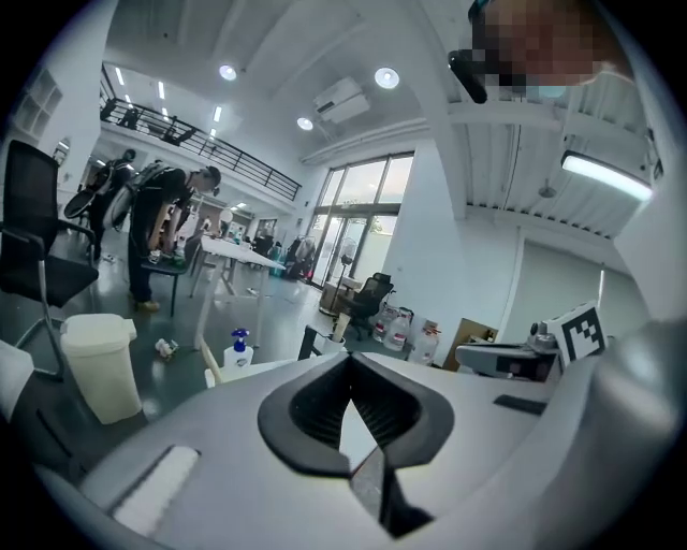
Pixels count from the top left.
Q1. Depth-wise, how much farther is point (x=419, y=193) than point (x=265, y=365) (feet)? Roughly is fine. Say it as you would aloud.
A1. Eight feet

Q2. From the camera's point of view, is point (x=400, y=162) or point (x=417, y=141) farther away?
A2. Point (x=400, y=162)

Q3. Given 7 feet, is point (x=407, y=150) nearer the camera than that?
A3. No

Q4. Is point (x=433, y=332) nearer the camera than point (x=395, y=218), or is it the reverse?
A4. Point (x=433, y=332)

